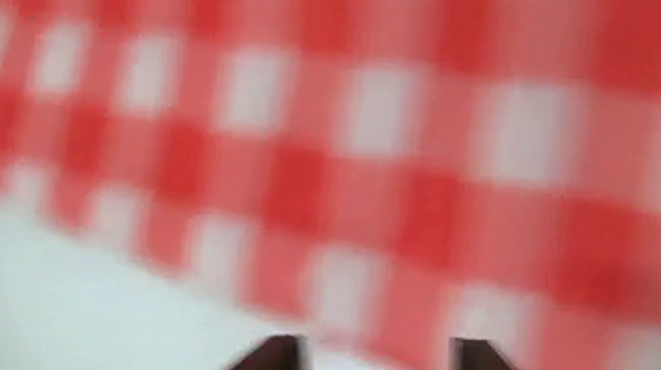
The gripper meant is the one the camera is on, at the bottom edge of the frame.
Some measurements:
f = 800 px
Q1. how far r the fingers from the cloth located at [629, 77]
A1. 13.0 cm

